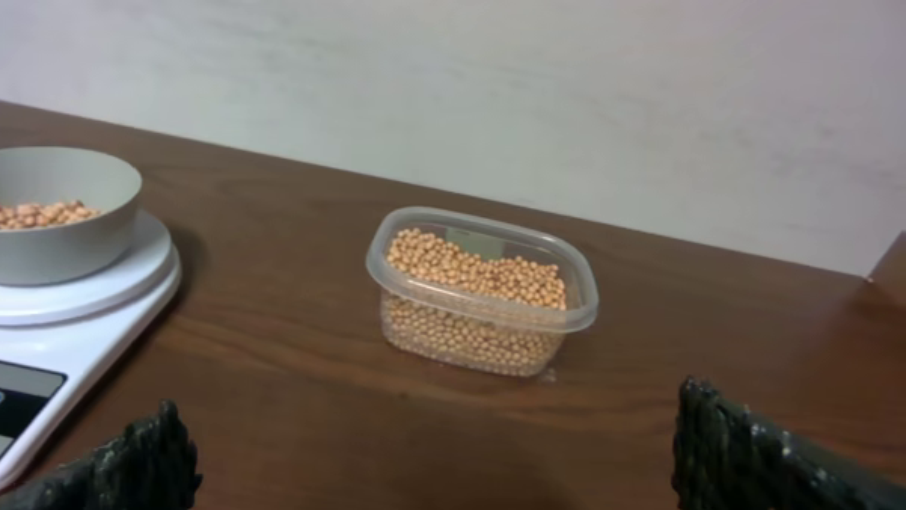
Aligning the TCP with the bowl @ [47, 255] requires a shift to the left.
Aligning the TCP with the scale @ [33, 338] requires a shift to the left.
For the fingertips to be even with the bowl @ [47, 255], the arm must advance 7.2 inches.
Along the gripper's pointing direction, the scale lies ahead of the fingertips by 6.5 inches.
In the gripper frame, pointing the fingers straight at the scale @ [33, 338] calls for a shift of 8.8 inches to the left and 3.2 inches down.
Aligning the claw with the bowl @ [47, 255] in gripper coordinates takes 8.4 inches to the left and 1.5 inches down.
